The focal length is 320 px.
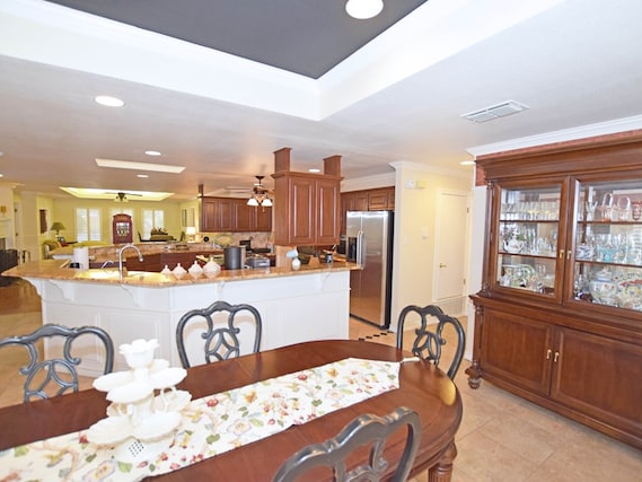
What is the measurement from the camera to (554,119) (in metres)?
2.41

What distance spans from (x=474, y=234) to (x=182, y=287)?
10.0ft

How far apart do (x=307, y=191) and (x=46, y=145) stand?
2844mm

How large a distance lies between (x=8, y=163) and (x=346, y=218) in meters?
4.97

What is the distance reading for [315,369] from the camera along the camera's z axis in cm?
169

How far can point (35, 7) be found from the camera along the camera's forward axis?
162 centimetres

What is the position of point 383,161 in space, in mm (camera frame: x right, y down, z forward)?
(831, -1048, 4239)

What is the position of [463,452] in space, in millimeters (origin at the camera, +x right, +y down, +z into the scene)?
(976, 1445, 2166)

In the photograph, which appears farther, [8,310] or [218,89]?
[8,310]

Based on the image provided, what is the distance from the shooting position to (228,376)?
163 cm

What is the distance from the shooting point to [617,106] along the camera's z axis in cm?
213

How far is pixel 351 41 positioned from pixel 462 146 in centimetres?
198

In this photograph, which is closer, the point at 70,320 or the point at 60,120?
the point at 60,120

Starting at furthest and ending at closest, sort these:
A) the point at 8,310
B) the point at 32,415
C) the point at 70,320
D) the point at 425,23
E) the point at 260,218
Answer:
the point at 260,218 → the point at 8,310 → the point at 70,320 → the point at 425,23 → the point at 32,415

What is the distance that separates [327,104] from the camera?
94.0 inches

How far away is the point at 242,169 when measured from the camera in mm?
4991

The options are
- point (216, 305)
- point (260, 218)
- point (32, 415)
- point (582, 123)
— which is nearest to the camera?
point (32, 415)

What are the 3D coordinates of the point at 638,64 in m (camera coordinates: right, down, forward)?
(1.61, -0.89, 1.57)

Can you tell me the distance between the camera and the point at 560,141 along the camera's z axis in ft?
9.15

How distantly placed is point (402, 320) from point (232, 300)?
5.62ft

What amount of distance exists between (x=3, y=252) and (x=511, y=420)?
383 inches

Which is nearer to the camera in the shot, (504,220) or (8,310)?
(504,220)

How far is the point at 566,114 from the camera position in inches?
91.0
